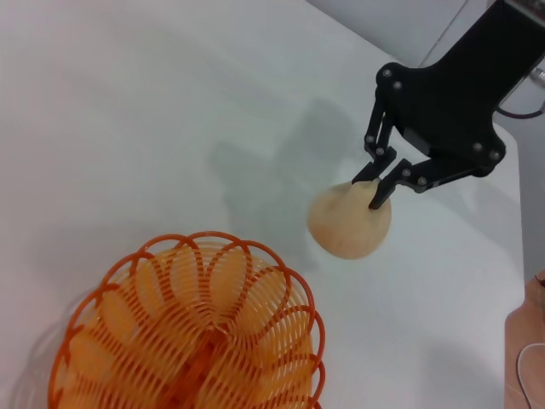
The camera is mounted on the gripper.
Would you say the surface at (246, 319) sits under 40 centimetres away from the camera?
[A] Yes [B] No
A
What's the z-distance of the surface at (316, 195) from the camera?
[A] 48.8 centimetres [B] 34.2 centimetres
A
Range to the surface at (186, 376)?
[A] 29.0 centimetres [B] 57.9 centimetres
A
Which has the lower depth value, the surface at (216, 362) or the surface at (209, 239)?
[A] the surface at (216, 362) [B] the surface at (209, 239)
A
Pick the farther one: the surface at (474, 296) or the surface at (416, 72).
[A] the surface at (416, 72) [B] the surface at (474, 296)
B
